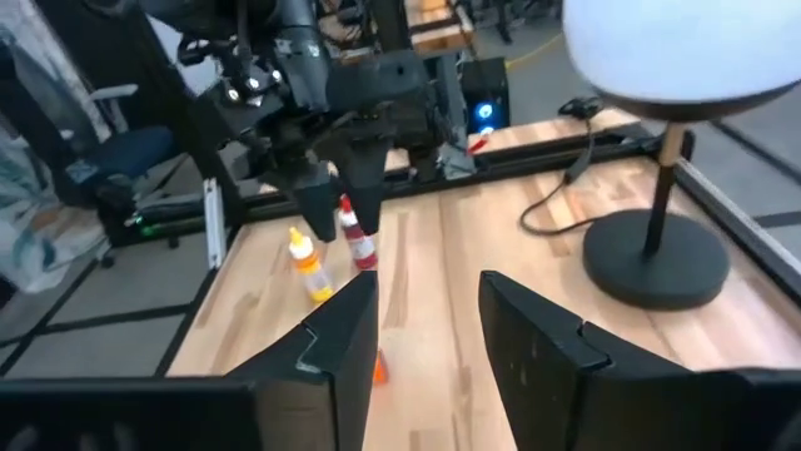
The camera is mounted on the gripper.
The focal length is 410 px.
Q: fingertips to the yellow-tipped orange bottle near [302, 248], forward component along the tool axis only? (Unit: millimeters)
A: 379 millimeters
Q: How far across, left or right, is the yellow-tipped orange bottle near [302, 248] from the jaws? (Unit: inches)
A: left: 5.3 inches
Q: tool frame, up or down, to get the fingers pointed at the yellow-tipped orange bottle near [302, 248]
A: down
